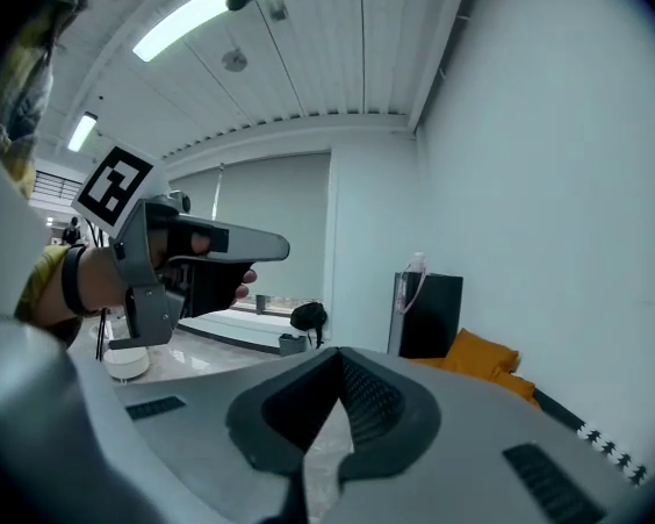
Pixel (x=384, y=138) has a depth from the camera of 1.73 m.
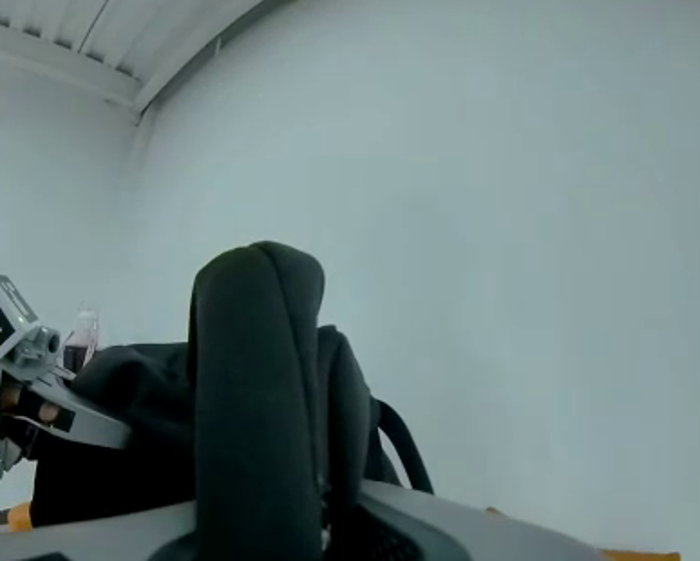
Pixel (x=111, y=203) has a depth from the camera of 1.39 m.
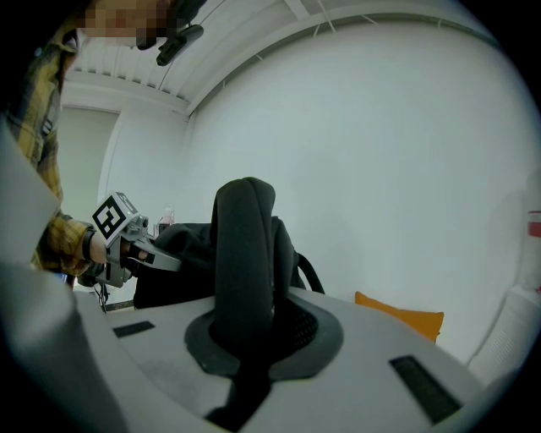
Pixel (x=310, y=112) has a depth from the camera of 0.54 m.
